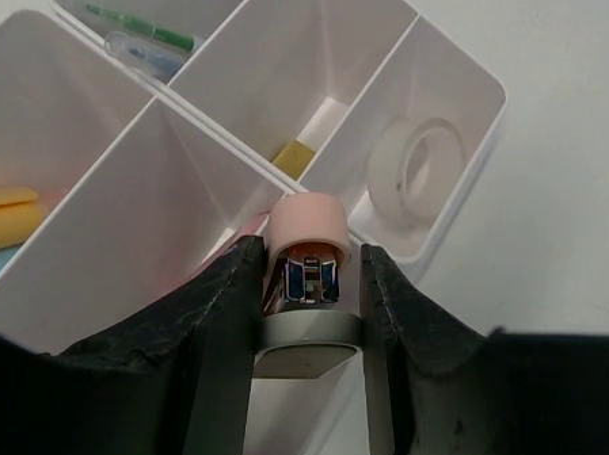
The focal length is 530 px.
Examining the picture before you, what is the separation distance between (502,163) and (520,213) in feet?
0.099

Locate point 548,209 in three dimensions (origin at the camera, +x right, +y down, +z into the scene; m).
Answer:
(0.126, -0.009, 0.269)

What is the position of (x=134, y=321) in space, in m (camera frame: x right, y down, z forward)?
(-0.027, 0.015, 0.086)

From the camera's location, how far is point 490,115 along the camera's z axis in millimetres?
225

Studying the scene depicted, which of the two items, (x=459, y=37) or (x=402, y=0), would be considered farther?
(x=459, y=37)

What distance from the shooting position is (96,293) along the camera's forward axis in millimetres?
200

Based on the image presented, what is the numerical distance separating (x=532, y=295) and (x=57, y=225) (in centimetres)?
20.7

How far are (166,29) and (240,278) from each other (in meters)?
0.139

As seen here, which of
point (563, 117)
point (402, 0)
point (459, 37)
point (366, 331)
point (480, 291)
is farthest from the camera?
point (459, 37)

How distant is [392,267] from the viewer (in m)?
0.123

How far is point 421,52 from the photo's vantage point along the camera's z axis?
22.0 centimetres

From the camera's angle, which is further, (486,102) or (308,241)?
(486,102)

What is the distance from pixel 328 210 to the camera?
14.1 cm

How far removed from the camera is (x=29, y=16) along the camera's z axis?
0.564ft

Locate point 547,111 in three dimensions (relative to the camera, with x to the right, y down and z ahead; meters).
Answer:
(0.137, -0.066, 0.291)

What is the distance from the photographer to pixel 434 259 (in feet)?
0.867

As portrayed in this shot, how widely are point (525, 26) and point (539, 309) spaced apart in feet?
0.584

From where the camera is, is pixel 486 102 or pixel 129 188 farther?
pixel 486 102

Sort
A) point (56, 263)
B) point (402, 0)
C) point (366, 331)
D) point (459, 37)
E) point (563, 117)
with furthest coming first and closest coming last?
point (459, 37) > point (563, 117) > point (402, 0) > point (56, 263) > point (366, 331)

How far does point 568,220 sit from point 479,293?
63 mm

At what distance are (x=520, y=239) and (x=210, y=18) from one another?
18.3cm

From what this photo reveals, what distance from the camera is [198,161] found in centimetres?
20.6

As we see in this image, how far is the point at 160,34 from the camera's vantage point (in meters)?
0.206
